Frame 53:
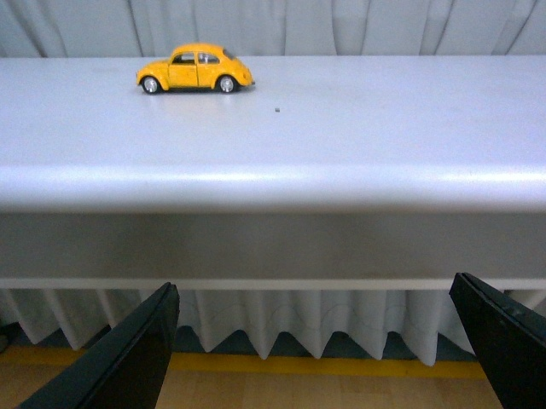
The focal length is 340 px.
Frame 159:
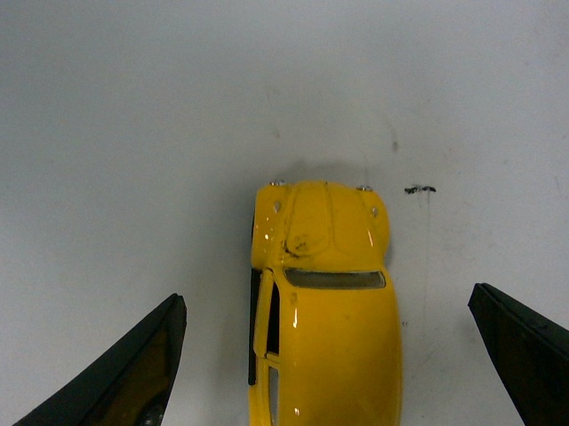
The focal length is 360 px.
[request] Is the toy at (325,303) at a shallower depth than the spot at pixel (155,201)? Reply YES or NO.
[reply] YES
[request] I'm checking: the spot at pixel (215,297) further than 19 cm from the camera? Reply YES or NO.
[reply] NO
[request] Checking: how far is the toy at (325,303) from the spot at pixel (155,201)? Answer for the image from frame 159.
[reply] 7.5 cm
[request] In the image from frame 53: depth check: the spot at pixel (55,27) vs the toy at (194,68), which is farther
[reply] the spot at pixel (55,27)
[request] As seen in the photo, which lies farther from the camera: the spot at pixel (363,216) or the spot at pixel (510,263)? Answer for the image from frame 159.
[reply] the spot at pixel (510,263)
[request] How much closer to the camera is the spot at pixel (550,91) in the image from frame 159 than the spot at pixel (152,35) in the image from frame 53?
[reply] 40.1 cm
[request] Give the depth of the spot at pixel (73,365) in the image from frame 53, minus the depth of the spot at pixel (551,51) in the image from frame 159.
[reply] -11.5 cm
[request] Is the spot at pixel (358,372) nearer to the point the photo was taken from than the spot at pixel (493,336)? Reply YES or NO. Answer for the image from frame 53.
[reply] NO
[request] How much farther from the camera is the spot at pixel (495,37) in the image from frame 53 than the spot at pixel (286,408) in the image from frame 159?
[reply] 47.7 cm
